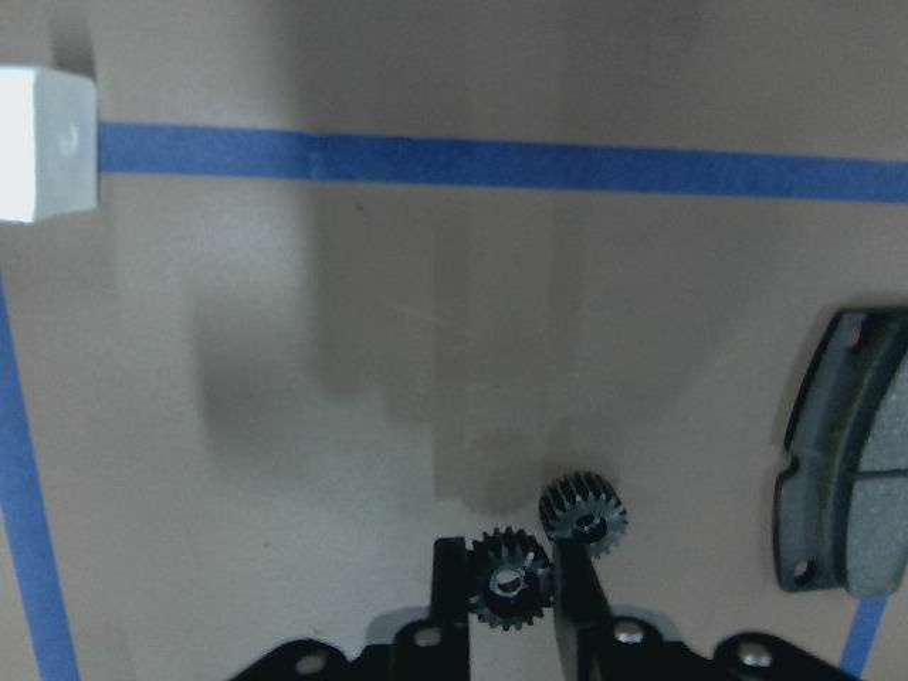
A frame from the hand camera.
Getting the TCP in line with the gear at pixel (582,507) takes 1.9 cm to the right and 1.4 cm up.
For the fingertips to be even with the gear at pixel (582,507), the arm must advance 1.0 cm.
